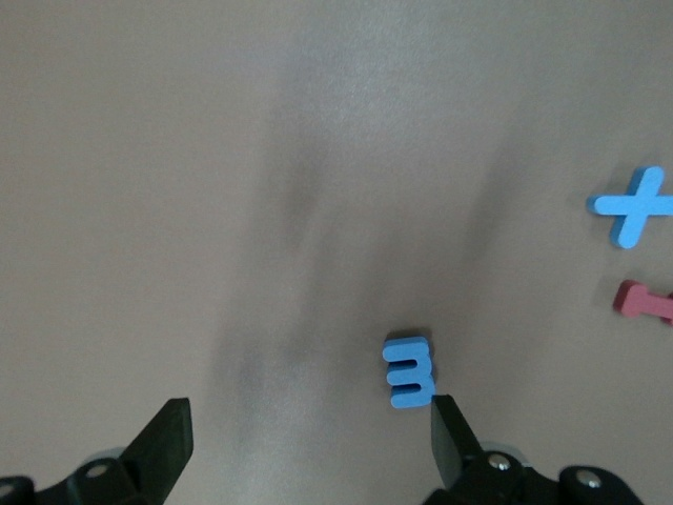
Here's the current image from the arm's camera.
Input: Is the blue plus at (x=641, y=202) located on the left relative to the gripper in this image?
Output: no
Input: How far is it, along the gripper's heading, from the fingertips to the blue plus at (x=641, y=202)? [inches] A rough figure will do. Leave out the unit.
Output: 1
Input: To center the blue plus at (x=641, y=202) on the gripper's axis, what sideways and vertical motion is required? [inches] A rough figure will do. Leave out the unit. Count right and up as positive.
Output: [6, 3]
